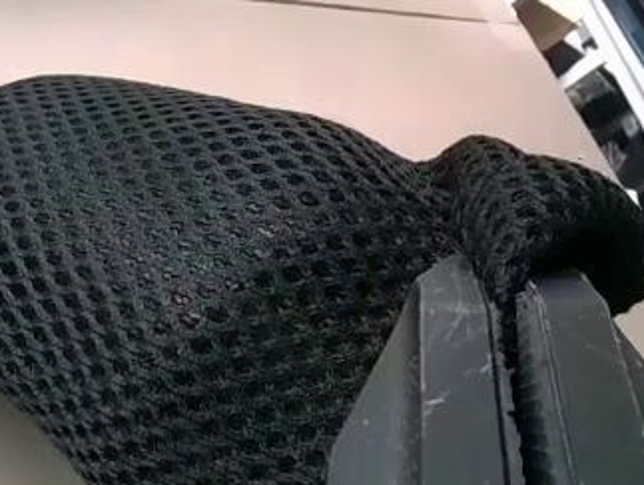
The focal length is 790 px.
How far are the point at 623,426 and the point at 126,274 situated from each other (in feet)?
0.23

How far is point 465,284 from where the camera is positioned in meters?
0.08

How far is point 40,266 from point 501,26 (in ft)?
1.76

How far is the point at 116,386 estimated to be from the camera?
0.350 feet

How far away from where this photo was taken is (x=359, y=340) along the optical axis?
99 millimetres

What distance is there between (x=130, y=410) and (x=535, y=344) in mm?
58

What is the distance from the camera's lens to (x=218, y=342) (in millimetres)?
101

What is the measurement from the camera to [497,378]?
0.07 m

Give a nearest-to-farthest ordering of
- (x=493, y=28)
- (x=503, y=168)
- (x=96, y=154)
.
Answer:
(x=503, y=168), (x=96, y=154), (x=493, y=28)

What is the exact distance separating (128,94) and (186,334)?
0.173 ft

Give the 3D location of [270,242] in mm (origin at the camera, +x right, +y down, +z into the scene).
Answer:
(-6, 0, 104)

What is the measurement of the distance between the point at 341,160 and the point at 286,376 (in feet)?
0.10

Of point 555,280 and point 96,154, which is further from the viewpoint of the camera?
point 96,154

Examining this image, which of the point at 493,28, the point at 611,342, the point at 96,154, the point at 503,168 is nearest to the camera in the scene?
the point at 611,342

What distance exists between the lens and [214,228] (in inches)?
4.28

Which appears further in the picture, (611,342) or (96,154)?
(96,154)

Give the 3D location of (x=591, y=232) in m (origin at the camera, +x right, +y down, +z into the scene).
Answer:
(0.031, -0.001, 0.089)

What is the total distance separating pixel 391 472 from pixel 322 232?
48 mm

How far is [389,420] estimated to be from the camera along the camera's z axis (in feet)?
0.21

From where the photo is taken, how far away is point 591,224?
0.09 m

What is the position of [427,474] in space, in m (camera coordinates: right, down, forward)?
(0.008, 0.017, 0.058)

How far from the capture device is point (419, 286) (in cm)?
8.1
